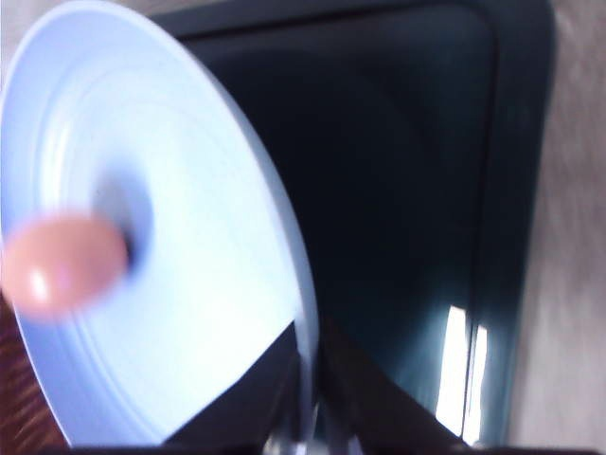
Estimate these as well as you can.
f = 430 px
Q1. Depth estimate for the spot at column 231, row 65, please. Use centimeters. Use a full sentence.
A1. The spot at column 231, row 65 lies at roughly 15.6 centimetres from the camera.

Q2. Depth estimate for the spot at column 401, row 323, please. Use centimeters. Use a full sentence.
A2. The spot at column 401, row 323 lies at roughly 13.8 centimetres from the camera.

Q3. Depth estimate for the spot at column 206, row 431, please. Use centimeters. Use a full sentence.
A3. The spot at column 206, row 431 lies at roughly 6.8 centimetres from the camera.

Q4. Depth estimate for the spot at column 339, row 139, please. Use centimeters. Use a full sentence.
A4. The spot at column 339, row 139 lies at roughly 13.8 centimetres from the camera.

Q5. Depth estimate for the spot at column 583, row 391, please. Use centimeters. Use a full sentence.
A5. The spot at column 583, row 391 lies at roughly 11.6 centimetres from the camera.

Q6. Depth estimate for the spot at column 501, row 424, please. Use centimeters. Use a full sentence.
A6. The spot at column 501, row 424 lies at roughly 12.6 centimetres from the camera.

